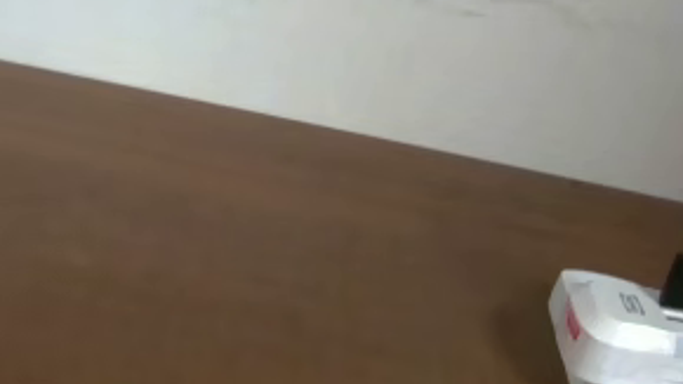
At what distance from the camera does the point at (448, 208) appear?
approx. 55.5 cm
Estimate how far the point at (549, 333) lies from the point at (257, 34) in the physical scene.
approx. 31.6 cm
Measure the straight-line distance from the point at (448, 208) to the point at (670, 154).
approx. 20.4 cm
the point at (549, 333) or the point at (257, 34) nearer to camera
the point at (549, 333)
Let me know whether the point at (45, 208) is farther from the camera than 30 cm.
yes
the depth at the point at (670, 154)?
approx. 63.5 cm
